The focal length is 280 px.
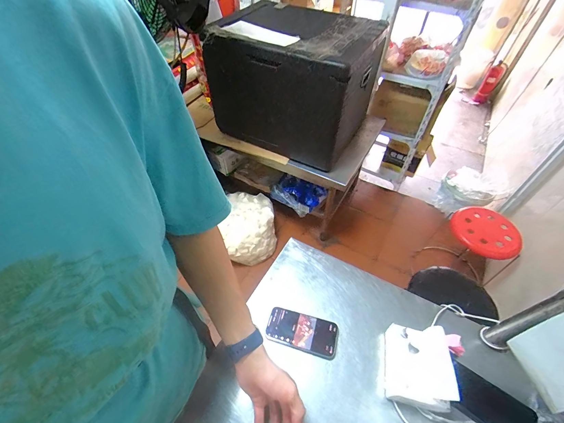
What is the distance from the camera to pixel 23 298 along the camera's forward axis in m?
0.18

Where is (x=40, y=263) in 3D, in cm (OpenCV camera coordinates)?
(-15.4, 3.3, 17.5)

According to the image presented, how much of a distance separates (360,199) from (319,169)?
31.57 inches

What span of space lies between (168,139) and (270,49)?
0.99m

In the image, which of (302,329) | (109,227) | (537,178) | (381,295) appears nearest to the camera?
(109,227)

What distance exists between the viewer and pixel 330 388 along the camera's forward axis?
521 millimetres

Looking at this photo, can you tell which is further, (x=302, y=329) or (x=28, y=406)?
(x=302, y=329)

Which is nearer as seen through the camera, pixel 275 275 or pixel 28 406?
pixel 28 406

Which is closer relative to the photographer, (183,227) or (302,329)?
(183,227)

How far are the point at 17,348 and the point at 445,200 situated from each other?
2.21 meters

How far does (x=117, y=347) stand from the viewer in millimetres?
248

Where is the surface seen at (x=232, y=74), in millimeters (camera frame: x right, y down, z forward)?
(-223, -623, 1252)

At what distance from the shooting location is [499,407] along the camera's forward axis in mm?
510

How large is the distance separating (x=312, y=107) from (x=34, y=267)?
3.606 ft

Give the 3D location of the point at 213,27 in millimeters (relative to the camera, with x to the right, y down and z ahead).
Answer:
(-272, -735, 1099)

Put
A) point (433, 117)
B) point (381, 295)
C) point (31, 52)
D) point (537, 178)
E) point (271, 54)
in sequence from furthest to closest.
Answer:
1. point (433, 117)
2. point (537, 178)
3. point (271, 54)
4. point (381, 295)
5. point (31, 52)

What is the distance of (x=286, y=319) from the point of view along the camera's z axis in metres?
0.59

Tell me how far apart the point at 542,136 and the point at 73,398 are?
2.36m

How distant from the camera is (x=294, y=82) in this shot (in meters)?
1.09

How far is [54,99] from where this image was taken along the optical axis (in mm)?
168

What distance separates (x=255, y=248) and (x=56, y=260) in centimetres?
133.1

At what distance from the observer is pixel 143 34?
0.22 meters

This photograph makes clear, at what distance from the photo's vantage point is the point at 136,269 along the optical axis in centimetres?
24.3
